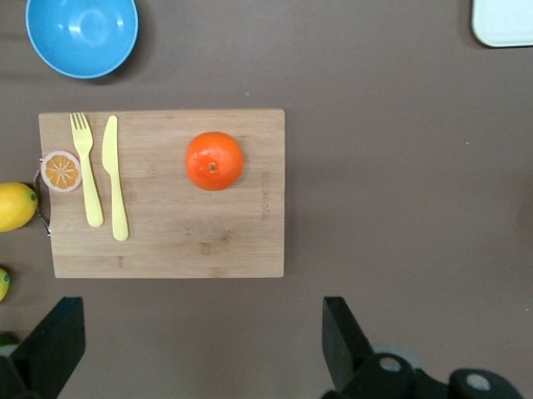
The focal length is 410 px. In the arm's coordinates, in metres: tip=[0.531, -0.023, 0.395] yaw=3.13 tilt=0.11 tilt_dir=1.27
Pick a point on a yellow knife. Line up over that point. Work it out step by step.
Yellow knife: at (109, 147)
Where the gripper would land: (230, 149)
Offset right in the image ≈ -0.165 m
Offset up in the image ≈ -0.003 m
Image right, in the arm's axes = (cos(yaw), sin(yaw)) = (cos(3.13), sin(3.13)) = (-1.000, 0.012)
Image up, in the arm's axes = (-sin(yaw), cos(yaw)) = (-0.012, -1.000)
Move = offset right · image right + offset up · image up = -0.165 · (-1.000, 0.012) + (-0.003) · (-0.012, -1.000) = (0.165, 0.001) m
Target = tip + move = (0.531, -0.023) + (0.165, 0.001) = (0.696, -0.022) m
Distance to move = √(0.165² + 0.001²) = 0.165 m
Lined up to begin with (within 0.02 m)? 0.165 ≥ 0.02, so no
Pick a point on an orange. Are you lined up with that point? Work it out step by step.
Orange: at (213, 156)
Where the gripper would land: (230, 149)
Offset right in the image ≈ -0.020 m
Offset up in the image ≈ -0.006 m
Image right, in the arm's axes = (cos(yaw), sin(yaw)) = (cos(3.13), sin(3.13)) = (-1.000, 0.012)
Image up, in the arm's axes = (-sin(yaw), cos(yaw)) = (-0.012, -1.000)
Move = offset right · image right + offset up · image up = -0.020 · (-1.000, 0.012) + (-0.006) · (-0.012, -1.000) = (0.020, 0.006) m
Target = tip + move = (0.531, -0.023) + (0.020, 0.006) = (0.551, -0.017) m
Distance to move = √(0.020² + 0.006²) = 0.021 m
Lined up (within 0.02 m)? 0.021 ≥ 0.02, so no
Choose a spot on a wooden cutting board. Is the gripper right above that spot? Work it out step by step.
Wooden cutting board: at (190, 231)
Where the gripper would land: (230, 149)
Offset right in the image ≈ -0.060 m
Offset up in the image ≈ -0.124 m
Image right, in the arm's axes = (cos(yaw), sin(yaw)) = (cos(3.13), sin(3.13)) = (-1.000, 0.012)
Image up, in the arm's axes = (-sin(yaw), cos(yaw)) = (-0.012, -1.000)
Move = offset right · image right + offset up · image up = -0.060 · (-1.000, 0.012) + (-0.124) · (-0.012, -1.000) = (0.061, 0.123) m
Target = tip + move = (0.531, -0.023) + (0.061, 0.123) = (0.592, 0.100) m
Distance to move = √(0.061² + 0.123²) = 0.137 m
Lined up (within 0.02 m)? 0.137 ≥ 0.02, so no
